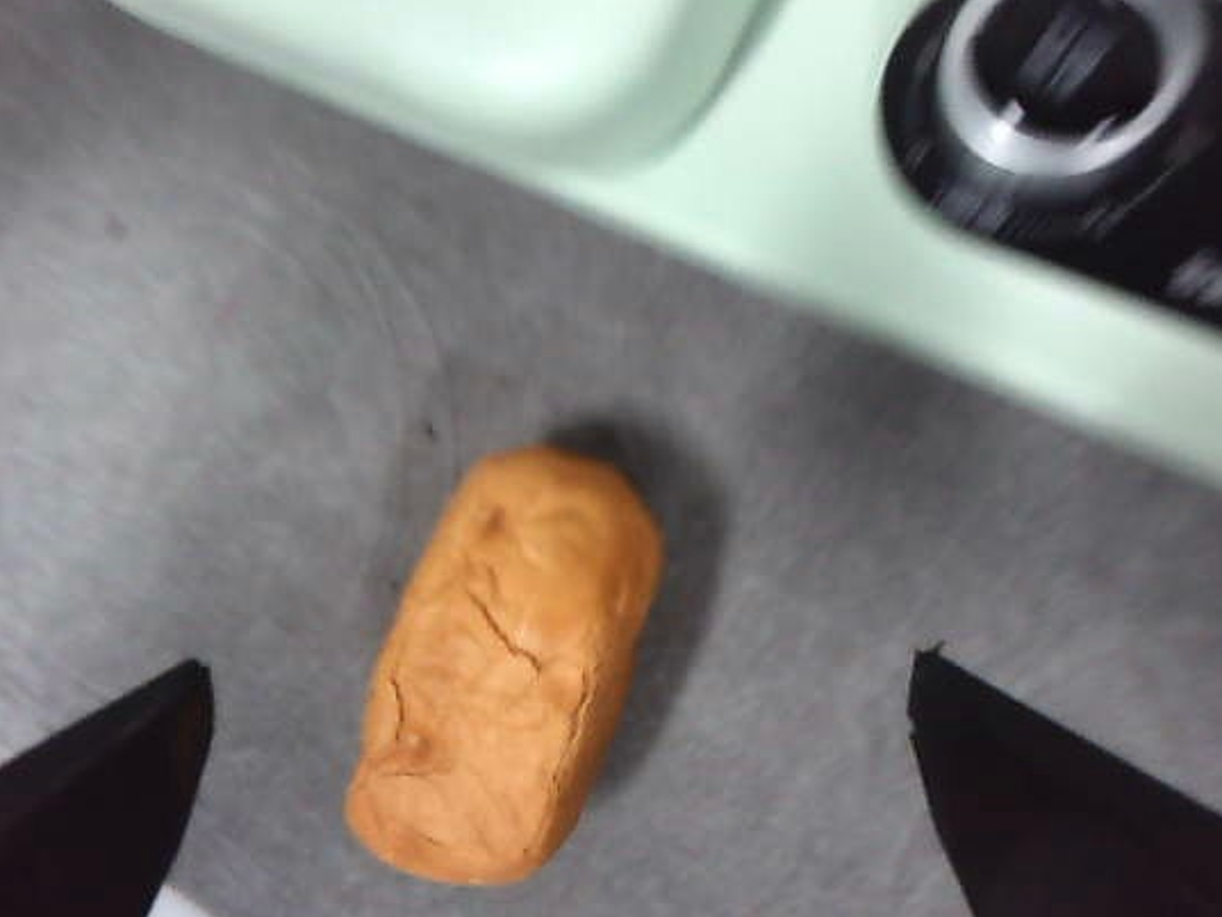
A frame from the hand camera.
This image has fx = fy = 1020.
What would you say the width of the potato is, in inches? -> Around 1.9 inches across.
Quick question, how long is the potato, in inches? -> I'd guess 3.6 inches.
